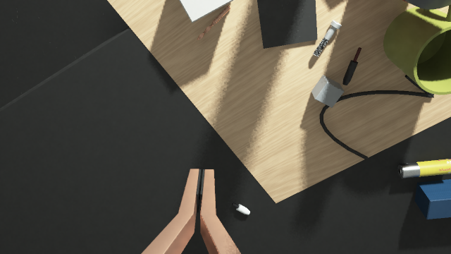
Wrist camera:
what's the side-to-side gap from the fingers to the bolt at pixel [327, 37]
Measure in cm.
About 12.9 centimeters to the right.
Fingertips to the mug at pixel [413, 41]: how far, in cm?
30.5 centimeters in a straight line.
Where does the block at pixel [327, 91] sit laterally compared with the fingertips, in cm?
Roughly 13.4 centimeters to the right for the block at pixel [327, 91].
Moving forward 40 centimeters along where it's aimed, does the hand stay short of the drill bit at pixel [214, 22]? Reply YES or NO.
NO
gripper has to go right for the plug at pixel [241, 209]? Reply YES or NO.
YES
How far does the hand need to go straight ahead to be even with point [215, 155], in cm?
It's 29.6 centimeters.
